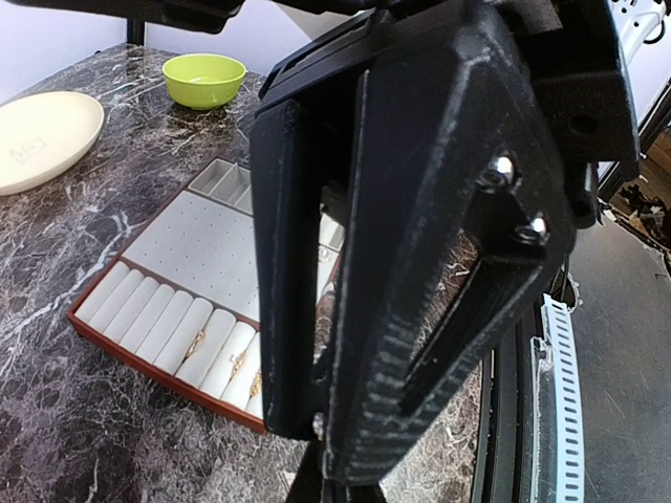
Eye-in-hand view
<question>Identify whichever of the spot at pixel [624, 405] and the spot at pixel [481, 333] lies farther from the camera.</question>
<answer>spot at pixel [624, 405]</answer>
<question>Estimate the distance between the camera and the spot at pixel [288, 378]. [millimeters] Just the number.</question>
<answer>79</answer>
<question>Estimate how far from the lens the spot at pixel [280, 274] is. [millimeters] Just the number.</question>
<answer>77</answer>
<question>What depth would a depth sensor at the camera report for the spot at pixel [420, 478]? [millimeters] Just the number.</question>
<answer>207</answer>
<question>In this photo, does the spot at pixel [220, 208] lie less than 200 mm from the point the shot was taken from? (Y/N)</question>
<answer>N</answer>
<question>quick q: the spot at pixel [120, 19] under 220 mm from the cam? (Y/N)</question>
<answer>N</answer>
<question>Length of the straight line joining the spot at pixel [624, 405] and the spot at pixel [420, 478]? [millimeters] Just the number.</question>
<answer>281</answer>
